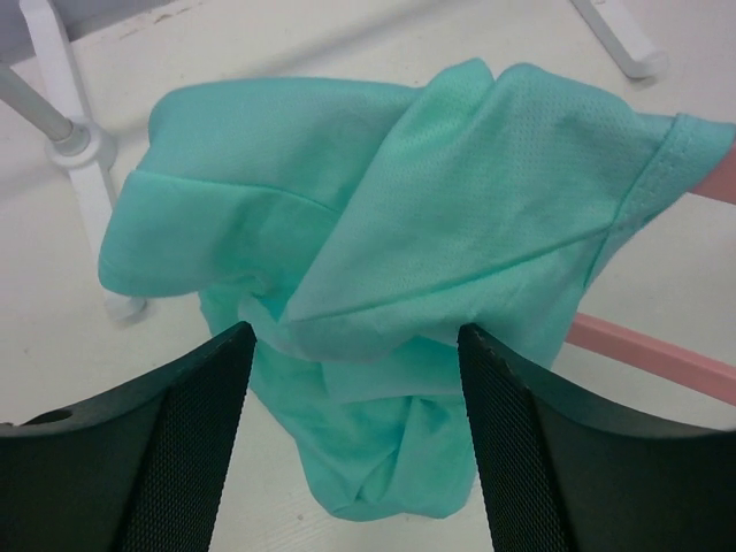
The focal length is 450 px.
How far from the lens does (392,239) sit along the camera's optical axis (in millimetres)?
129

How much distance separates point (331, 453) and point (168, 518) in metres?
0.305

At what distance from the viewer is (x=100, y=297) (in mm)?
429

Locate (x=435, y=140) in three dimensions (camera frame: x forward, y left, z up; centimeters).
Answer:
(12.0, -1.6, 3.7)

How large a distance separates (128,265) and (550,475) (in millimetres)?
145

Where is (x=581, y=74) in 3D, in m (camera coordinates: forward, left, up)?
(0.473, -0.220, 0.219)

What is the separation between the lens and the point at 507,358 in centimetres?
10.5

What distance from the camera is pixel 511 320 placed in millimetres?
132

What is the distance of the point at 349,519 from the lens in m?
0.377

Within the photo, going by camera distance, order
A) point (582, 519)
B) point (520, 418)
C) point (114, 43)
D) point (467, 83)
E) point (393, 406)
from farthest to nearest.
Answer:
1. point (114, 43)
2. point (393, 406)
3. point (467, 83)
4. point (520, 418)
5. point (582, 519)

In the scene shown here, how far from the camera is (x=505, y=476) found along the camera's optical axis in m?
0.096

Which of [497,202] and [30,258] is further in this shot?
[30,258]

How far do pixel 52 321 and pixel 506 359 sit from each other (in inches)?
18.40

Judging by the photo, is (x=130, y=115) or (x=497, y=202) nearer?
(x=497, y=202)

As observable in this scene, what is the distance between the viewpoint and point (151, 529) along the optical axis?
0.080 m

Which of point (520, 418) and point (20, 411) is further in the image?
point (20, 411)

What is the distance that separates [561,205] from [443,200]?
1.26 inches

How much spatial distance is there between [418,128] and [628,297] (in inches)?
14.92

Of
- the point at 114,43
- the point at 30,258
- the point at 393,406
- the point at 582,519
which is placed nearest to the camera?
the point at 582,519

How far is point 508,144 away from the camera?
4.61 inches

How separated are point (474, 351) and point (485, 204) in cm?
4.1

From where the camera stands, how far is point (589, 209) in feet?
0.397

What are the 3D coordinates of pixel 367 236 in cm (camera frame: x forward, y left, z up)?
(12.8, 0.2, 1.2)
